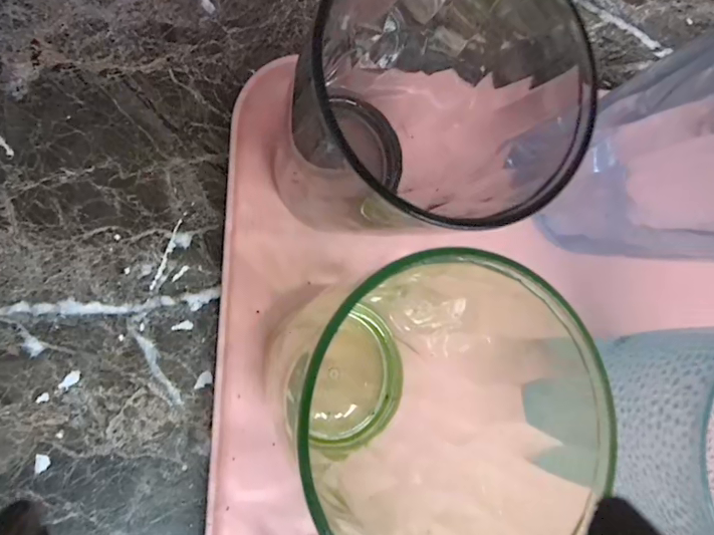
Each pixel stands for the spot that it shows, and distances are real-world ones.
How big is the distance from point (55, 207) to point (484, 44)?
18.8 centimetres

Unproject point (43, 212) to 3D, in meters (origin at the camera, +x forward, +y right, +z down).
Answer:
(0.281, -0.135, -0.023)

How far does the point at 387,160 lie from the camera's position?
312 millimetres

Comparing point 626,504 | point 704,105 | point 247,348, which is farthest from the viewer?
point 247,348

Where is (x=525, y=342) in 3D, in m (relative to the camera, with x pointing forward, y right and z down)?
(0.206, 0.048, 0.018)

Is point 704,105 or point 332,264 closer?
point 704,105

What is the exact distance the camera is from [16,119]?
0.913 feet

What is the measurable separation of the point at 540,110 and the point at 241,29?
0.536 feet

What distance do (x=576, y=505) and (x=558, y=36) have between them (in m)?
0.12

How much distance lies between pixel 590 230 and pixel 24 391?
0.24 metres

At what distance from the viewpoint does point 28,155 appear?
0.28m

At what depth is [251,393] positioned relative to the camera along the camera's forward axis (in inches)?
11.84

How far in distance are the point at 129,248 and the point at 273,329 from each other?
0.07 metres

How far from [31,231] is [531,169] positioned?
0.673ft

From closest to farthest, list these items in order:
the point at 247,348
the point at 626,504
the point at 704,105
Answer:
the point at 626,504
the point at 704,105
the point at 247,348

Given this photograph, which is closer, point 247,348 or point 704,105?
point 704,105

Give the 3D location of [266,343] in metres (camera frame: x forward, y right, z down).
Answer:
(0.303, -0.041, 0.029)

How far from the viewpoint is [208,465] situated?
29.8cm

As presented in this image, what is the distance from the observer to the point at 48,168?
28.2 cm

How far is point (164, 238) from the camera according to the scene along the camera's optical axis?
295 mm

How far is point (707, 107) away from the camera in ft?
0.69

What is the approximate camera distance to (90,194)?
286 mm
